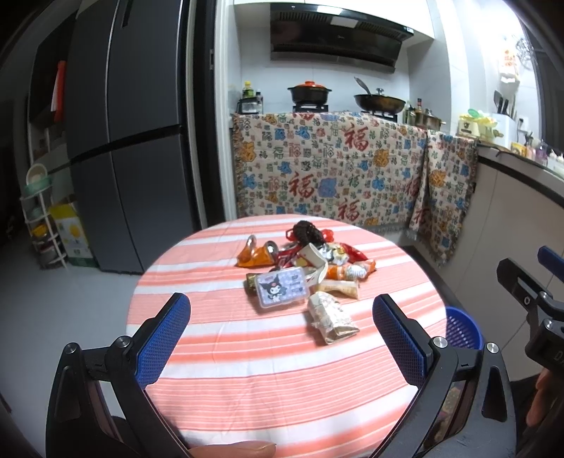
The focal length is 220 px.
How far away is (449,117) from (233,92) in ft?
4.13

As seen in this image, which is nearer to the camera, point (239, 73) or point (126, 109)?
point (126, 109)

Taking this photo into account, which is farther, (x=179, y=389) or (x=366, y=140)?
(x=366, y=140)

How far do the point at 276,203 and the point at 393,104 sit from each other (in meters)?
0.89

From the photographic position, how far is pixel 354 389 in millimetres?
239

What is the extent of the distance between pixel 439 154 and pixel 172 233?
138.5cm

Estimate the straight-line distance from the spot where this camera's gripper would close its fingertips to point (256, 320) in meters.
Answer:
0.26

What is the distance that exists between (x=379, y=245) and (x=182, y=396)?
569mm

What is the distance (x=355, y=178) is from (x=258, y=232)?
59.2 centimetres

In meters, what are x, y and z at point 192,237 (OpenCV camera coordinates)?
(-0.253, 0.007, 0.607)

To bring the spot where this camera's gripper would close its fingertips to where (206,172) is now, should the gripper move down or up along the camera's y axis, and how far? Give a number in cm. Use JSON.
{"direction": "up", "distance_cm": 30.6}

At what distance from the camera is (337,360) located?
286 mm

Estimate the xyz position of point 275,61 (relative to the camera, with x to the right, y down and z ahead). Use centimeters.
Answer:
(-3.2, -115.7, 112.8)

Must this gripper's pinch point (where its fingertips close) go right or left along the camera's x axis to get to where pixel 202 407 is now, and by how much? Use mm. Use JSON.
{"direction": "left", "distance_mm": 103}

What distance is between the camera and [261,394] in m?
0.24

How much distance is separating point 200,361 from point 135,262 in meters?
1.03

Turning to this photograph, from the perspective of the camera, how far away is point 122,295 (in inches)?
38.47

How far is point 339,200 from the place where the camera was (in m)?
1.02

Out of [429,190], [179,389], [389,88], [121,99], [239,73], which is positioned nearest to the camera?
[179,389]

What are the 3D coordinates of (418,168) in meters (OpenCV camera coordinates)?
(0.723, -0.354, 0.957)

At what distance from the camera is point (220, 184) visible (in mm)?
910

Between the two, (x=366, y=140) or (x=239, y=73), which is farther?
(x=239, y=73)

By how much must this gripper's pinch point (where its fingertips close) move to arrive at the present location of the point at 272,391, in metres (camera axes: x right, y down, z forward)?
(-0.010, 0.175, 0.113)

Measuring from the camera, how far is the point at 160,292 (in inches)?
15.99

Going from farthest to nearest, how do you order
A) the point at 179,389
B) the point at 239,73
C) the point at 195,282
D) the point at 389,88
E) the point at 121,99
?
1. the point at 389,88
2. the point at 239,73
3. the point at 121,99
4. the point at 195,282
5. the point at 179,389

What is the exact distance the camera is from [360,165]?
0.94 meters

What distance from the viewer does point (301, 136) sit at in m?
0.86
